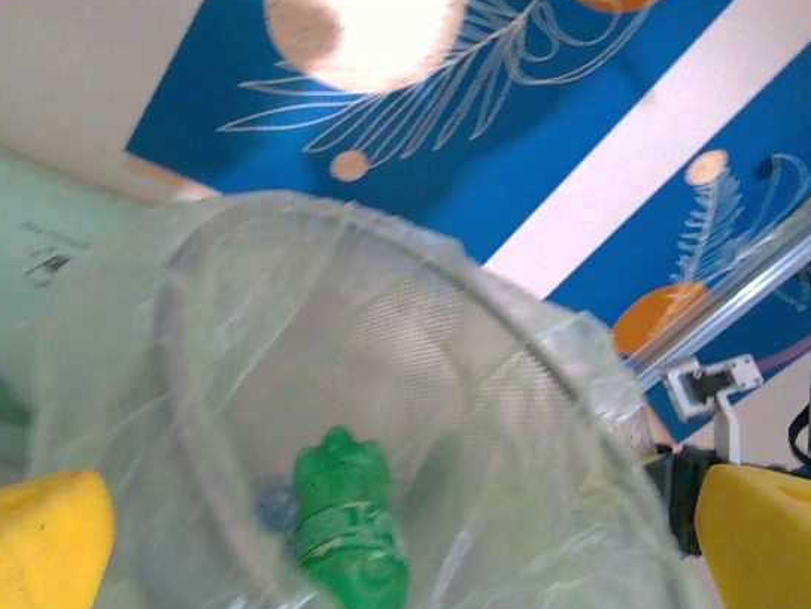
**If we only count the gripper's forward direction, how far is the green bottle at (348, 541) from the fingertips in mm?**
144 mm

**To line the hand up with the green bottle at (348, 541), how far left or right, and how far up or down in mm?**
left by 26 mm, down by 180 mm

